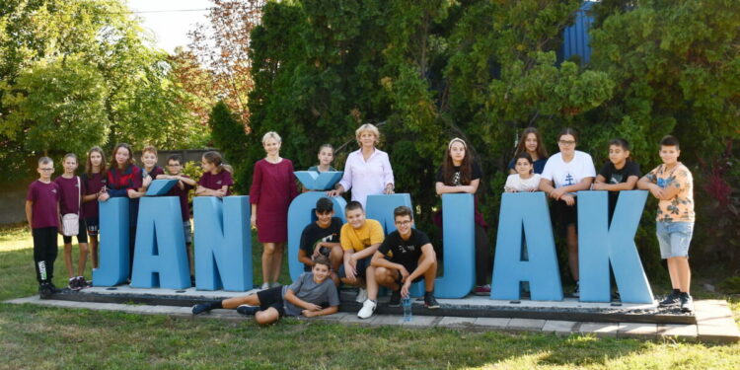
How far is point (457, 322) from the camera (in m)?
5.55
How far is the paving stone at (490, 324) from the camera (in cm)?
545.3
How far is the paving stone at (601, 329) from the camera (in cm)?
508.6
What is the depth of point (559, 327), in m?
5.21
